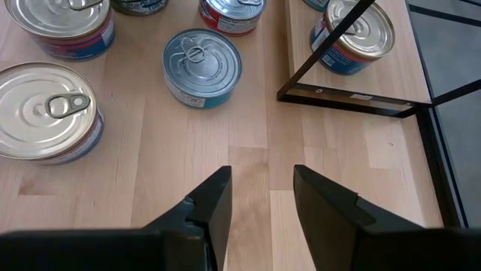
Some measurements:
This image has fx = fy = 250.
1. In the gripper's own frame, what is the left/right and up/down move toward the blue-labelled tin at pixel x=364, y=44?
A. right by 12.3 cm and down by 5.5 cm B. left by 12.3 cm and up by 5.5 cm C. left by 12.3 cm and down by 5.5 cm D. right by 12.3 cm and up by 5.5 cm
D.
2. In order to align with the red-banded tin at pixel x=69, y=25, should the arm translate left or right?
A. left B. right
A.
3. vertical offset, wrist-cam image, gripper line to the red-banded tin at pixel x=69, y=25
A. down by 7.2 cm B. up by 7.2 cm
B.
